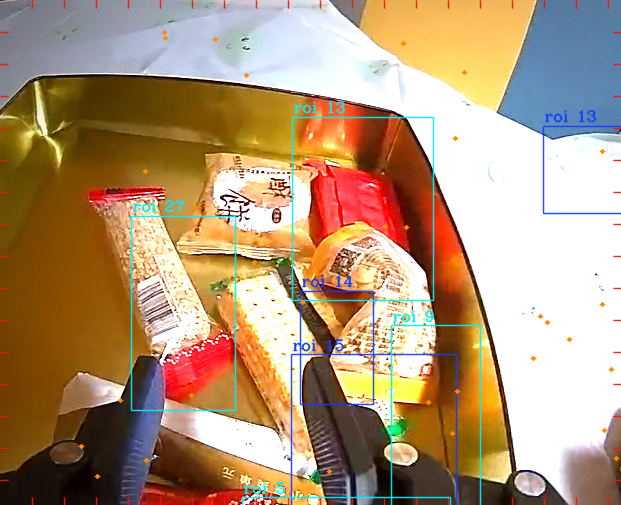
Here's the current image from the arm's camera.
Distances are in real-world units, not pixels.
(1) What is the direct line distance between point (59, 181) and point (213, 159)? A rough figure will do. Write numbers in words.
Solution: eleven centimetres
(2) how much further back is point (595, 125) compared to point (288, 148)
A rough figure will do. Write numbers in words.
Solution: sixty-three centimetres
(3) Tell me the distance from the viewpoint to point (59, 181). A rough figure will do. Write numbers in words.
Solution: twenty-six centimetres
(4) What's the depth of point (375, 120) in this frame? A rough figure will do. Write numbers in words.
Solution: thirty-one centimetres
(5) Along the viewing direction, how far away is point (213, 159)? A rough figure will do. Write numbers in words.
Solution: twenty-seven centimetres
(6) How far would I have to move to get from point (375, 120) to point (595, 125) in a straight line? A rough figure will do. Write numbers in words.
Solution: ninety-eight centimetres
